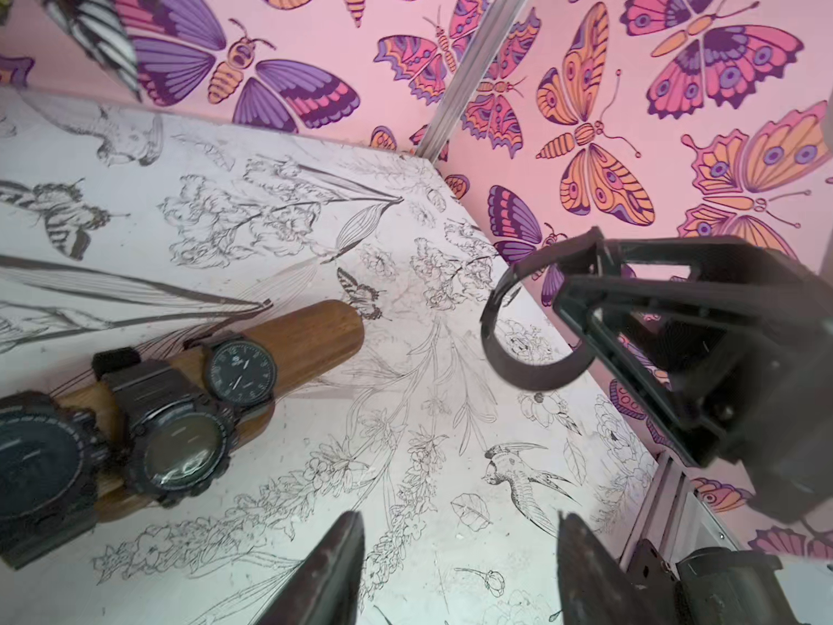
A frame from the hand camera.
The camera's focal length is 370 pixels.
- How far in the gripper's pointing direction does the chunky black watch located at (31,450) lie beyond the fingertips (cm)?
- Moving straight along its axis, the tool tip reaches the level of the chunky black watch located at (31,450) after 5.6 cm.
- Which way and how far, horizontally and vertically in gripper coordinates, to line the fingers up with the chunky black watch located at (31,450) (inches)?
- The sideways and vertical offset from the gripper's axis to the chunky black watch located at (31,450) is 7.3 in left and 1.1 in down.
